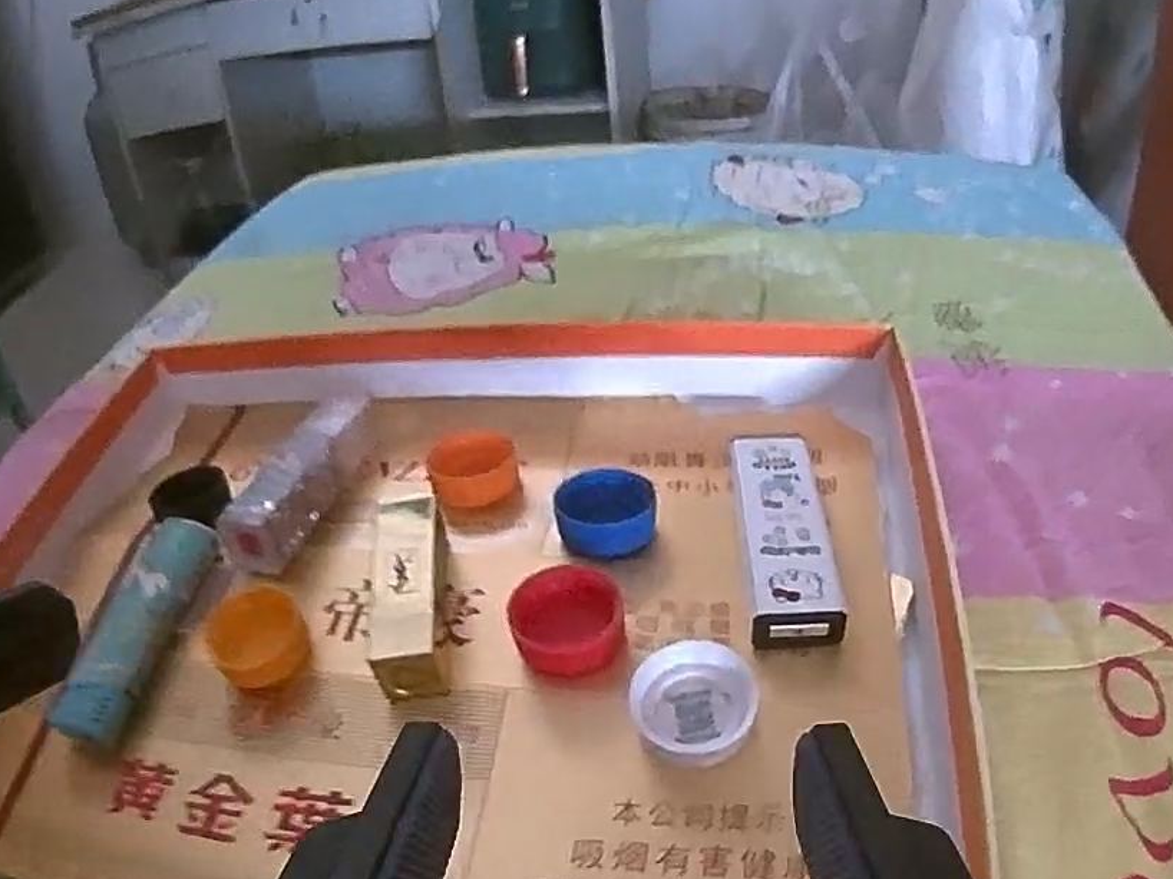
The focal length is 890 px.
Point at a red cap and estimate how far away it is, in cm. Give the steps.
Pixel: (565, 624)
Edge pixels: (549, 567), (588, 681)
Size in pixels = √((588 − 549)² + (681 − 567)²) = 120 px
True size ≈ 3.3 cm
Distance from the camera = focal length × true size / size in pixels = 890 × 3.3 / 120 = 24.5 cm
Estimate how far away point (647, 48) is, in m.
1.804
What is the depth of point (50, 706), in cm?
23.1
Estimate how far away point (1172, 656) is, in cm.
22.1
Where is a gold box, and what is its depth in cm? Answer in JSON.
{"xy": [410, 595], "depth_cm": 22.8}
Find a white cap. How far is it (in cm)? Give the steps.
Pixel: (694, 703)
Edge pixels: (627, 703), (757, 703)
Size in pixels = 757 − 627 = 130 px
True size ≈ 3.1 cm
Distance from the camera = focal length × true size / size in pixels = 890 × 3.1 / 130 = 21.2 cm
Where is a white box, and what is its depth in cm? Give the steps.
Pixel: (790, 538)
Edge pixels: (743, 546), (830, 537)
Size in pixels = √((830 − 743)² + (546 − 537)²) = 87 px
True size ≈ 2.5 cm
Distance from the camera = focal length × true size / size in pixels = 890 × 2.5 / 87 = 25.6 cm
